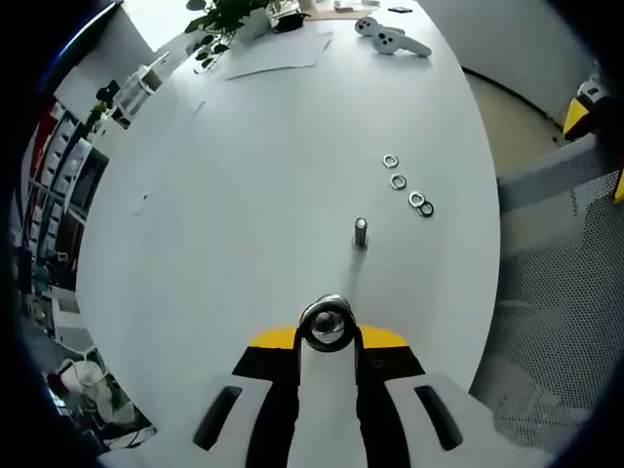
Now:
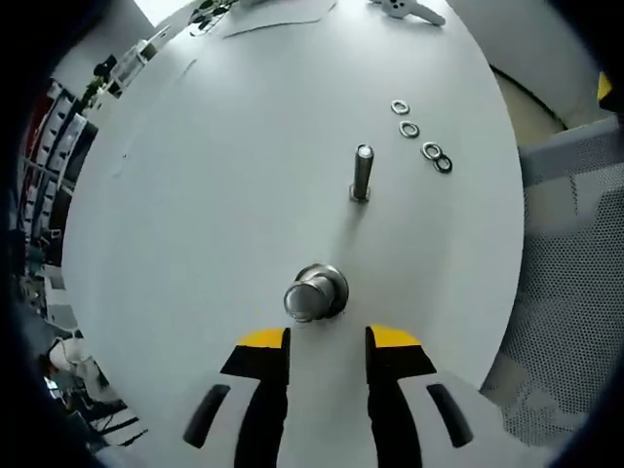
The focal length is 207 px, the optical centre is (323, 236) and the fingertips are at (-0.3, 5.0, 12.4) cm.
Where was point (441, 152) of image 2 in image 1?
[425, 200]
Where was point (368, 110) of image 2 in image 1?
[363, 166]
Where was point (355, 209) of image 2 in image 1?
[356, 256]
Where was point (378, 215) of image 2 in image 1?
[376, 256]
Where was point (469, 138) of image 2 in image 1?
[451, 181]
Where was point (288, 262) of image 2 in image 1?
[298, 289]
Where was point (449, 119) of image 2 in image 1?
[433, 165]
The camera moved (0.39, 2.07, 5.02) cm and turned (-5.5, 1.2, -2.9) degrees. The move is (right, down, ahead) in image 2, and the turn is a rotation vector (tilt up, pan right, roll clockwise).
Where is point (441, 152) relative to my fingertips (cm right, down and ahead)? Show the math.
Same point in image 1: (425, 200)
Lens distortion: too large to triangulate
Estimated depth ≈ 15.5 cm
Right of the camera ≈ 10.8 cm
Down from the camera ≈ -7.7 cm
From the fingertips = (right, down, depth) - fingertips = (10.8, -7.7, 15.5) - (-0.3, 5.0, 12.4) = (11.1, -12.7, 3.1) cm
Between the fingers? no
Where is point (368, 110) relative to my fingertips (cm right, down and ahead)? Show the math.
Same point in image 1: (363, 166)
Lens distortion: too large to triangulate
Estimated depth ≈ 17.1 cm
Right of the camera ≈ 4.3 cm
Down from the camera ≈ -12.3 cm
From the fingertips = (right, down, depth) - fingertips = (4.3, -12.3, 17.1) - (-0.3, 5.0, 12.4) = (4.6, -17.3, 4.7) cm
Between the fingers? no
